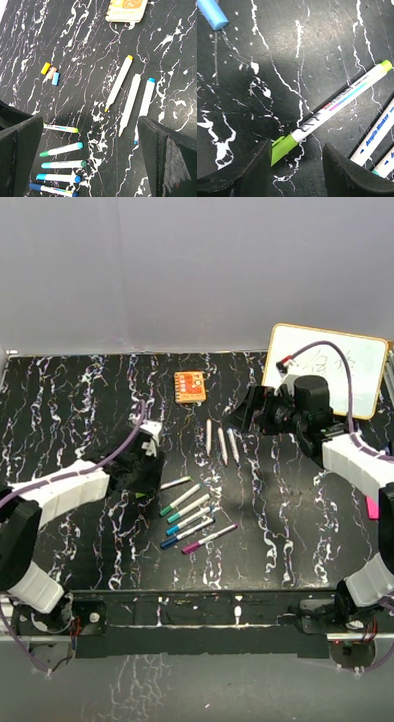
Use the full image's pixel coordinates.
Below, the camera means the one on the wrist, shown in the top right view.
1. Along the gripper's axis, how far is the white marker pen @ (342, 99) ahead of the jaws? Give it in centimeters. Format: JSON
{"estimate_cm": 3.6}
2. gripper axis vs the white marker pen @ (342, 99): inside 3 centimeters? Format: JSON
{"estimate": false}
